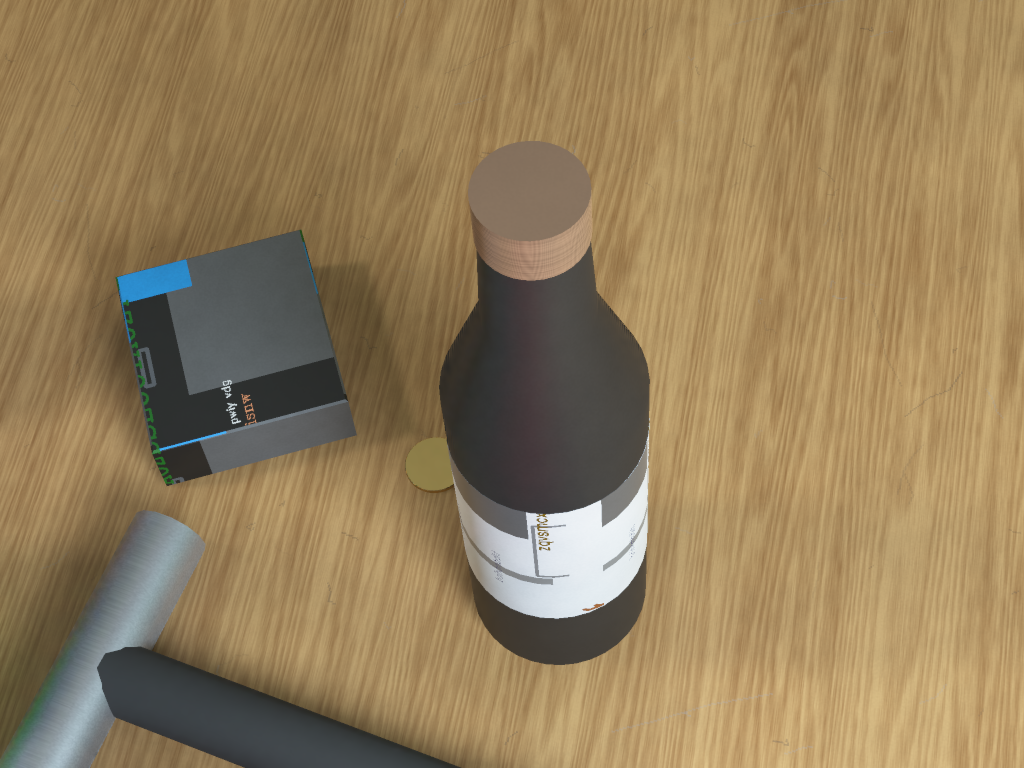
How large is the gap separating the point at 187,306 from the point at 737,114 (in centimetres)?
23.1

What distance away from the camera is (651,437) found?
692 millimetres

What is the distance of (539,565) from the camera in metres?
0.581

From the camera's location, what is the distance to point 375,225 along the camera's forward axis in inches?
29.34

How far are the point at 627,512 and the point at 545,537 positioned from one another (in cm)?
2.7

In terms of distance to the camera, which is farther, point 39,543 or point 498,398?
point 39,543

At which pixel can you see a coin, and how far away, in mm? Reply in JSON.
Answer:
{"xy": [430, 466], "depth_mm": 688}

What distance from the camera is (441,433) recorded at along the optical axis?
697 mm

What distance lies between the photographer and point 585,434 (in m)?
0.523

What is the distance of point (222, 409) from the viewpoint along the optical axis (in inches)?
26.63

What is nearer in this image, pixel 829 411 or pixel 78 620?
pixel 78 620

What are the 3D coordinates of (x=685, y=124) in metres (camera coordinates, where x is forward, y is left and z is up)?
(0.762, -0.069, 0.103)

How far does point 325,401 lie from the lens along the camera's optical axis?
2.218ft

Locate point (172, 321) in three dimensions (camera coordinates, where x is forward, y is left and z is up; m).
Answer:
(0.696, 0.123, 0.023)

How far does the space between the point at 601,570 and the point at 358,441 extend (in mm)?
139

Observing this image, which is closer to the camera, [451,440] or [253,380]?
[451,440]

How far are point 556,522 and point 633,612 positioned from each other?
101 millimetres

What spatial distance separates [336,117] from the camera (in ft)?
2.536
